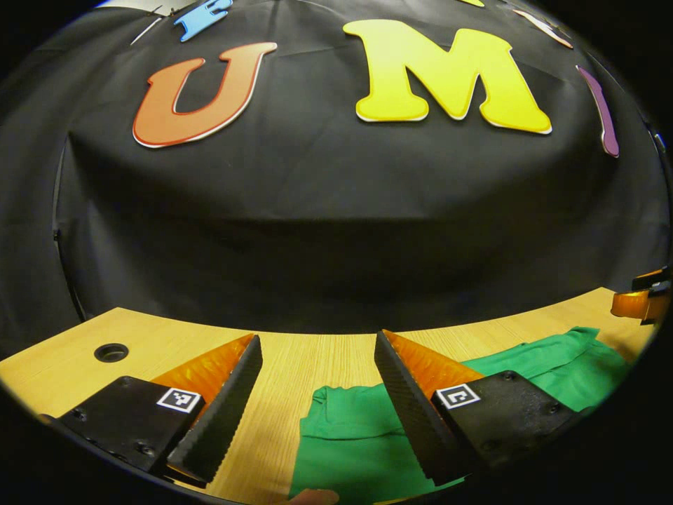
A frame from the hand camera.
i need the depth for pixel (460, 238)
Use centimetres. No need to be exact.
That's 29 centimetres.
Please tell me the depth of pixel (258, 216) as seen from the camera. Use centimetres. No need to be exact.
I'd say 29 centimetres.
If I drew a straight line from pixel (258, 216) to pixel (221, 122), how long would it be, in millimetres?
188 millimetres
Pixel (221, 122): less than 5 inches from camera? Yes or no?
no
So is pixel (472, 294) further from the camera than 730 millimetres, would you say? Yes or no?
no
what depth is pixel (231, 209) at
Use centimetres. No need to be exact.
Close to 28 centimetres.
